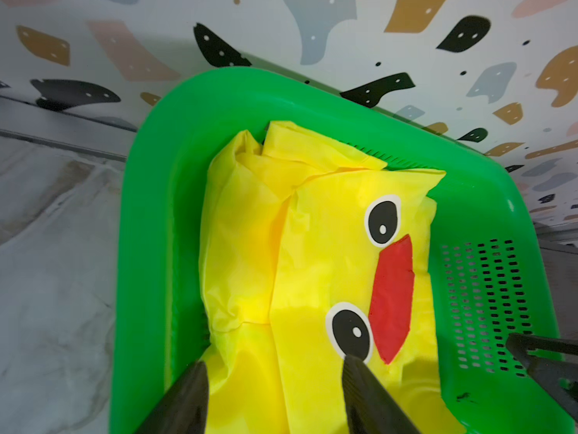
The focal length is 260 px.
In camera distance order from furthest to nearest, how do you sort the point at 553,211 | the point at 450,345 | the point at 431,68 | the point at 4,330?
the point at 553,211 → the point at 450,345 → the point at 431,68 → the point at 4,330

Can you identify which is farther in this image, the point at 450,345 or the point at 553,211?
the point at 553,211

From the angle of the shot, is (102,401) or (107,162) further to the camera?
(107,162)

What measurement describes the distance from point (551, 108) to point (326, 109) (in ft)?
0.623

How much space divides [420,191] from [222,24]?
0.190 meters

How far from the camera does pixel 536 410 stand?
24.3cm

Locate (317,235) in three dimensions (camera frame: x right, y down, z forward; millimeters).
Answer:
(18, 11, 171)

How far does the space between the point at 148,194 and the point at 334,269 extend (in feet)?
0.430

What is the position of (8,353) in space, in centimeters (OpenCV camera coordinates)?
(-14.3, 6.5, 12.5)

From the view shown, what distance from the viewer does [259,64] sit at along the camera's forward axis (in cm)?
14.8

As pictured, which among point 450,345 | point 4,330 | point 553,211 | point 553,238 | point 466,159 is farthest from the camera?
point 553,238

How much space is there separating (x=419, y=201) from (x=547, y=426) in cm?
21.4

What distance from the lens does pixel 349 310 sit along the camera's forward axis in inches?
7.71

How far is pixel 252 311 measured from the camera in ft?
0.467

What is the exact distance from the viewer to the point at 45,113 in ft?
0.516

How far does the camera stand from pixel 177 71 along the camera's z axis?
14.7 centimetres

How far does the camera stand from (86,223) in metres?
0.154

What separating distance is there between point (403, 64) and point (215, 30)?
0.107 m

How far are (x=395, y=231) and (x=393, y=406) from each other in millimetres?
181

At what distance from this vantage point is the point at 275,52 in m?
0.142

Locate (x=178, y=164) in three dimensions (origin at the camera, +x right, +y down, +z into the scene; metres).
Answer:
(-0.045, -0.019, 0.103)

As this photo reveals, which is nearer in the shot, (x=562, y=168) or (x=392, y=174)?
(x=392, y=174)

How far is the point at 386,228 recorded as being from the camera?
22.5 cm
